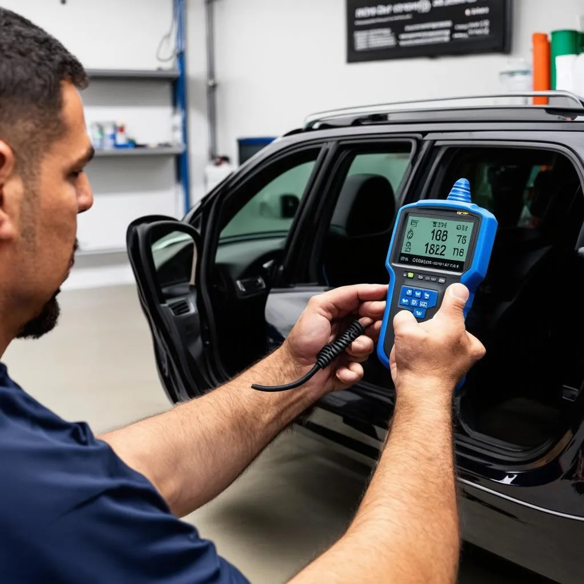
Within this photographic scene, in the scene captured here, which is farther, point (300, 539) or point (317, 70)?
point (317, 70)

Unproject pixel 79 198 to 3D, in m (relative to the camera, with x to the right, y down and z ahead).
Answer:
(-0.27, -0.12, 0.92)

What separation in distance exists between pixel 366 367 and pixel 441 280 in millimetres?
756

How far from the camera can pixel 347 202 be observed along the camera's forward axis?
2311 millimetres

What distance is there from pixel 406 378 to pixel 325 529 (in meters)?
1.28

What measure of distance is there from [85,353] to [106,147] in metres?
2.31

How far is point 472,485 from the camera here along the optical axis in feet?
5.12

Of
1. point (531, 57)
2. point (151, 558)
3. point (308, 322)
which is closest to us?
point (151, 558)

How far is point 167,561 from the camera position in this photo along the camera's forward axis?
0.78 m

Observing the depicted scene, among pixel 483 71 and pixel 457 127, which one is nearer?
pixel 457 127

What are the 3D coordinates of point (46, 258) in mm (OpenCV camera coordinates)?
(-286, -40, 847)

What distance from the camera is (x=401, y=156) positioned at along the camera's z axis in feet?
13.5

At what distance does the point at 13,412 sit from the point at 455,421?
1.14m

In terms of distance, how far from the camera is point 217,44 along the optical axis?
6.25 meters

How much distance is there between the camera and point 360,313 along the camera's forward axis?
4.42 ft

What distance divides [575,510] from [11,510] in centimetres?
104

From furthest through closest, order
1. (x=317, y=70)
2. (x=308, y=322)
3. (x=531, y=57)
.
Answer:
1. (x=317, y=70)
2. (x=531, y=57)
3. (x=308, y=322)

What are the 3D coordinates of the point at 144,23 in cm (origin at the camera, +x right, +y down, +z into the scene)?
(-123, -224, 605)

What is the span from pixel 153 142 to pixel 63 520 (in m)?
5.84

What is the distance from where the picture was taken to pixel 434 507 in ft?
2.97

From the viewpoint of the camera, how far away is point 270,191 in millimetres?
4781

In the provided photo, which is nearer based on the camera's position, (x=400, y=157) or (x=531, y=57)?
(x=531, y=57)

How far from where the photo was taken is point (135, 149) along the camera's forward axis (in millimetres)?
5762
